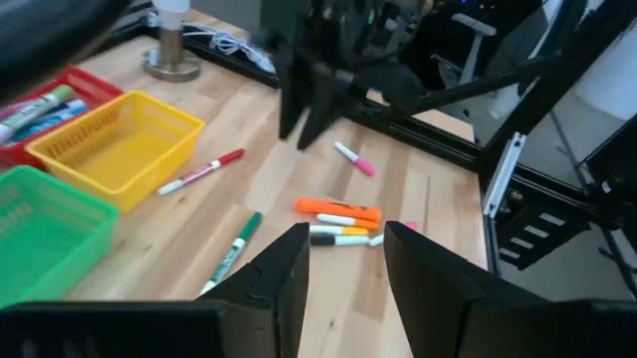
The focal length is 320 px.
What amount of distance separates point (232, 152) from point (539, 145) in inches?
119.78

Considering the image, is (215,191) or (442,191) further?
(442,191)

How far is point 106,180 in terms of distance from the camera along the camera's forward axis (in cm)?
38.9

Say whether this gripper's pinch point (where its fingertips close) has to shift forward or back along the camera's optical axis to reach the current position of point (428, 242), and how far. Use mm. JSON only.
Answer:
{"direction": "back", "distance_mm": 22}

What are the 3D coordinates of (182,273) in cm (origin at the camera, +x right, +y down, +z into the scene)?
(-14.6, 9.8, 34.0)

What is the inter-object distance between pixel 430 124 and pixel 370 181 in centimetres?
23.6

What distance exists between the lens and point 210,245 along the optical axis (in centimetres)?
37.2

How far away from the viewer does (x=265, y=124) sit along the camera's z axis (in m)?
0.552

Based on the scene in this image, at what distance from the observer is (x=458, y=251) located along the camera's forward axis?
473mm

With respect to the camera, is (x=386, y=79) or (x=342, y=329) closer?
(x=386, y=79)

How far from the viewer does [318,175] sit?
19.71 inches

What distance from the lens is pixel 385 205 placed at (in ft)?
1.628

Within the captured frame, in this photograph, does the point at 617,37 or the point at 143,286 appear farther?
the point at 617,37

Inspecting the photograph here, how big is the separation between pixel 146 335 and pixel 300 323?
0.189 ft

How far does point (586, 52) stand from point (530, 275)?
1.590m

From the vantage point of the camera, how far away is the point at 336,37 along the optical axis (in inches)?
10.55

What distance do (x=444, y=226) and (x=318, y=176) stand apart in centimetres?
21.0

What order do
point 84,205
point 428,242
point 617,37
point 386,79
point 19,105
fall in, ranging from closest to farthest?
point 428,242 → point 386,79 → point 84,205 → point 19,105 → point 617,37

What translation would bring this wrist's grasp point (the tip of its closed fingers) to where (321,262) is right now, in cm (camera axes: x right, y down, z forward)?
(-0.8, 7.9, 28.7)

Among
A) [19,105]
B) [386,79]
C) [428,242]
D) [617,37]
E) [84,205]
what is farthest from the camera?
[617,37]

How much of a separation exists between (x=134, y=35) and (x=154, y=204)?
1.391ft

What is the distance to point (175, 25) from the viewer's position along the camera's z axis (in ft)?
1.741

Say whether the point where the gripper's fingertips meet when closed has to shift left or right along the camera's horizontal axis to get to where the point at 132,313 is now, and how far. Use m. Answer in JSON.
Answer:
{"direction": "left", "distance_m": 0.030}

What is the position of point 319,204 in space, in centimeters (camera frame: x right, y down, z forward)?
(-0.1, 3.1, 44.4)

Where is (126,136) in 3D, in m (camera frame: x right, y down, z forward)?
(-0.267, -0.063, 0.442)

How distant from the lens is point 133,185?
0.339 meters

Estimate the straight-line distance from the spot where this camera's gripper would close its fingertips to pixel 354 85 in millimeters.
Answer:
192
